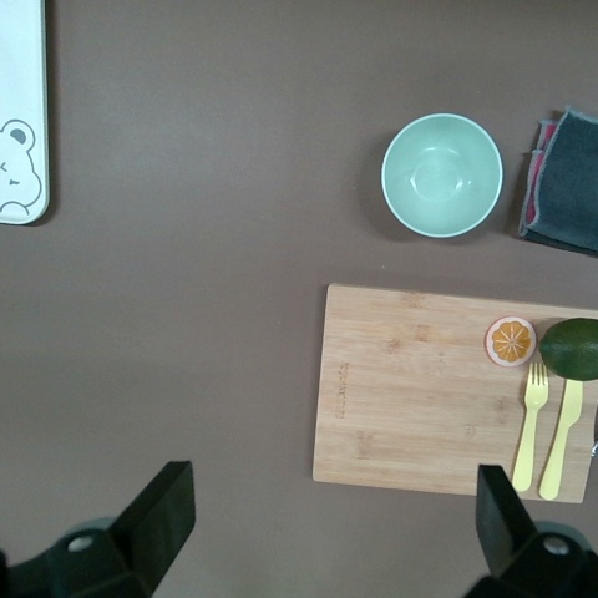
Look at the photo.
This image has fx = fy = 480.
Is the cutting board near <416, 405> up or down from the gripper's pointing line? down
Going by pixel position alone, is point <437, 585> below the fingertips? yes
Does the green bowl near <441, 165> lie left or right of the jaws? right
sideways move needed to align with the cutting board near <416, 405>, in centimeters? right 7cm
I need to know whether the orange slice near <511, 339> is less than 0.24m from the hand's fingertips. no
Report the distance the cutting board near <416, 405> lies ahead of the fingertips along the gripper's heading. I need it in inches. 15in
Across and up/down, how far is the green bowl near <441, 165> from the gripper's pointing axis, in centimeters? right 9cm, up 16cm
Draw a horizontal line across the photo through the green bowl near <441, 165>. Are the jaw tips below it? yes
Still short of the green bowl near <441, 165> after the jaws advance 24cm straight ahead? yes
